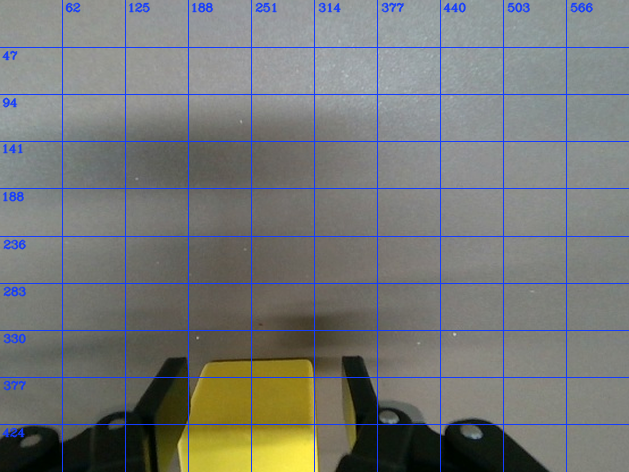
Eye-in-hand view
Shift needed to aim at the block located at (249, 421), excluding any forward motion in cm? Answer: 0.5 cm to the left, then 1.3 cm down
